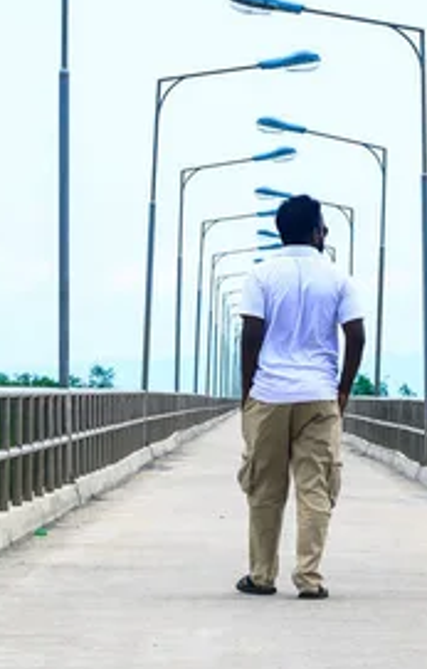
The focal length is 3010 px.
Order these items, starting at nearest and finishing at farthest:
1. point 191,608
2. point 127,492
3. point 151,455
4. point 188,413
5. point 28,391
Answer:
point 191,608, point 28,391, point 127,492, point 151,455, point 188,413

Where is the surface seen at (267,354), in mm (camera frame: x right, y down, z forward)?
(288, 105, 15983)

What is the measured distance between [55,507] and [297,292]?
9.79 meters

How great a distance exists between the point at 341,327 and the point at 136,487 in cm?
1891

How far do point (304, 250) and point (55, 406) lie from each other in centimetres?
1126

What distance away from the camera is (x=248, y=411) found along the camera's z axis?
52.7 ft

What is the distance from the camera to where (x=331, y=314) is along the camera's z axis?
15860 mm

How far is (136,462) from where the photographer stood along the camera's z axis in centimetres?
4214

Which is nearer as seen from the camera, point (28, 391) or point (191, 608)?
point (191, 608)

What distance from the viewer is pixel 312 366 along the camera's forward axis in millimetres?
15948

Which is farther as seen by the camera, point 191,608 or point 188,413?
point 188,413

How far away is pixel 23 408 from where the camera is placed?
23006mm

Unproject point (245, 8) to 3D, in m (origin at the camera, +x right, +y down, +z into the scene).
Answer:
(0.39, -3.94, 36.28)

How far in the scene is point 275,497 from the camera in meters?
16.0

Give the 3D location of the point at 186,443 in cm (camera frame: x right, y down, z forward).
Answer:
(-60, 239, 6631)

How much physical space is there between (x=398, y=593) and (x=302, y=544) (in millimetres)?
884

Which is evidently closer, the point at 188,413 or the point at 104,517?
the point at 104,517

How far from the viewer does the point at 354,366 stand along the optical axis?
16059 mm

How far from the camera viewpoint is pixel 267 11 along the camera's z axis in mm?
36401

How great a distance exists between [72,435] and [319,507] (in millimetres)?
13494

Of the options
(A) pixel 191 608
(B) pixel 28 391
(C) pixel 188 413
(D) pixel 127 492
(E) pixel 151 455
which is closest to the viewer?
(A) pixel 191 608

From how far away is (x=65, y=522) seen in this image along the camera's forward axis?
25437mm

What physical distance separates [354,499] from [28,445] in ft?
29.6
